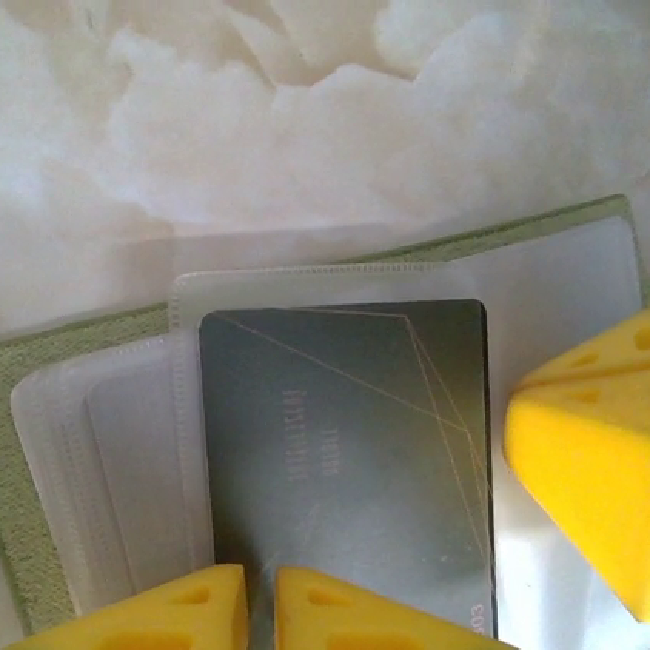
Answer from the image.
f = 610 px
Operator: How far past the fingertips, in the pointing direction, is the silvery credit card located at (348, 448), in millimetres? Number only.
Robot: 17
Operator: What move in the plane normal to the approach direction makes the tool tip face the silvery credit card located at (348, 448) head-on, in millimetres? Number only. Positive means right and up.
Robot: 15, 16
